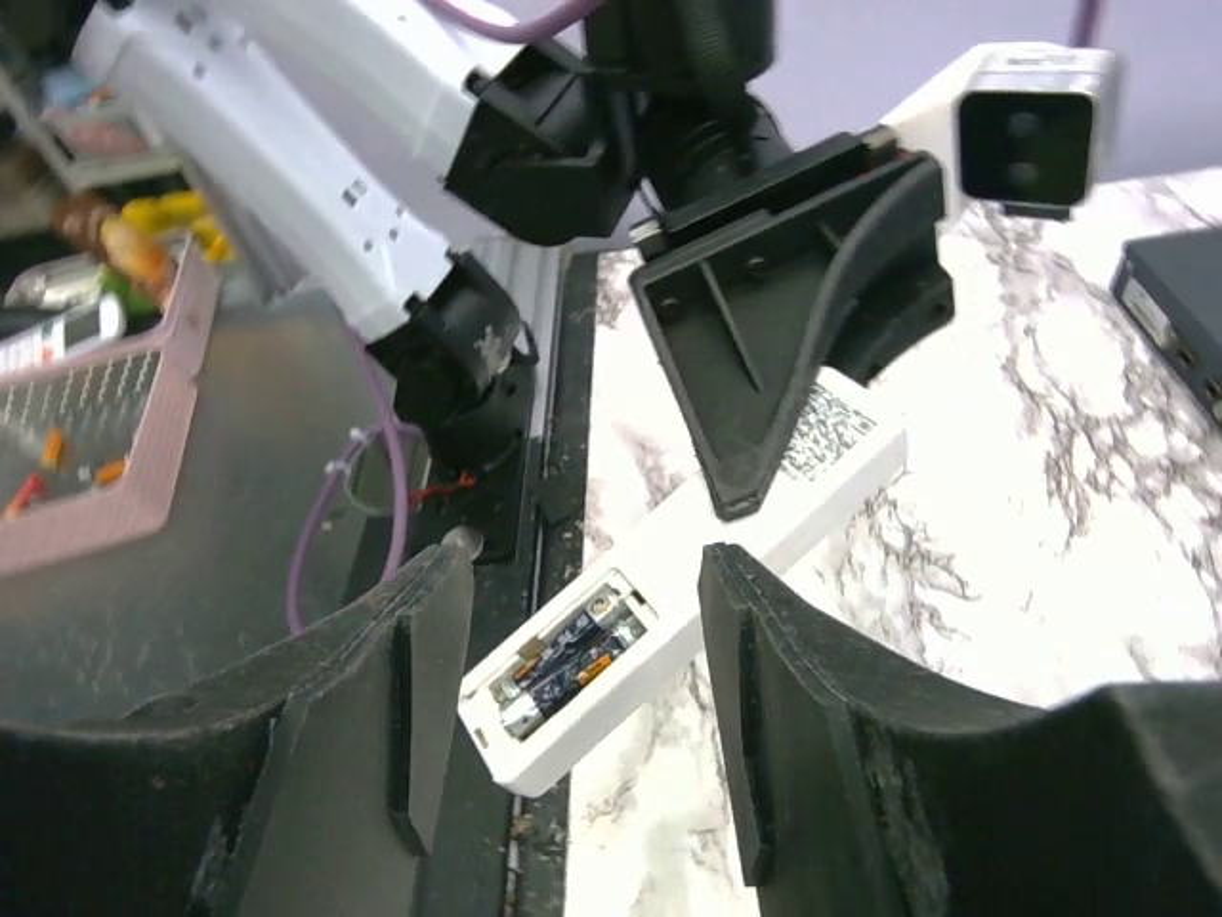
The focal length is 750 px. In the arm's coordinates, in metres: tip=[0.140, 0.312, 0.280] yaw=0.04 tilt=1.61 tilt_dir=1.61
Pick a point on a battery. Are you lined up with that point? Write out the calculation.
Battery: at (548, 696)
Going straight down, the gripper lands at: (629, 702)
Offset right in the picture: about -0.021 m
Offset up in the picture: about 0.003 m
Picture right, in the arm's axes = (cos(yaw), sin(yaw)) = (cos(0.04), sin(0.04)) = (0.999, 0.040)
Picture up, in the arm's axes = (-sin(yaw), cos(yaw)) = (-0.040, 0.999)
Move = offset right * picture right + offset up * picture up = -0.021 * (0.999, 0.040) + 0.003 * (-0.040, 0.999) = (-0.021, 0.002) m
New position = tip + move = (0.140, 0.312) + (-0.021, 0.002) = (0.119, 0.314) m
Length of the move = sqrt((-0.021)^2 + 0.002^2) = 0.021 m
Lined up (within 0.02 m)? 0.021 >= 0.02, so no
